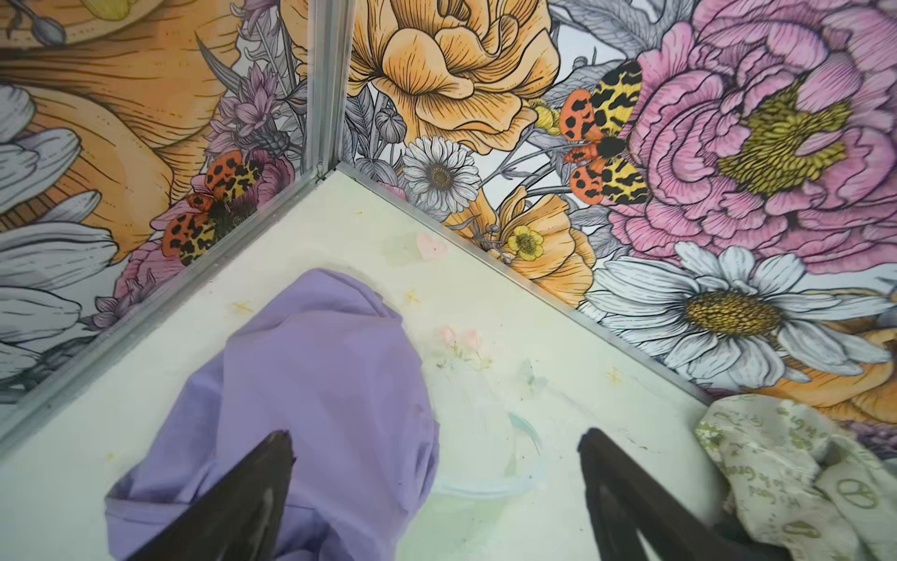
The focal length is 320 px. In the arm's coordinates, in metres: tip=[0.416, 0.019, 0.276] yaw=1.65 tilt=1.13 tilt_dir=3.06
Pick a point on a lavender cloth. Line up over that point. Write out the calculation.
Lavender cloth: at (316, 370)
Going straight down, the gripper lands at: (351, 496)
Gap right in the image ≈ -0.045 m
Gap up in the image ≈ 0.084 m
Image right, in the arm's axes = (cos(yaw), sin(yaw)) = (cos(1.65), sin(1.65)) = (-0.079, 0.997)
Image up, in the arm's axes = (-sin(yaw), cos(yaw)) = (-0.997, -0.079)
Move = gap right × image right + gap up × image up = -0.045 × (-0.079, 0.997) + 0.084 × (-0.997, -0.079) = (-0.080, -0.052) m
New position = tip + move = (0.416, 0.019) + (-0.080, -0.052) = (0.336, -0.033) m
Length of the move = √((-0.080)² + (-0.052)²) = 0.095 m
Lined up before the move (within 0.02 m)? 0.095 ≥ 0.02, so no
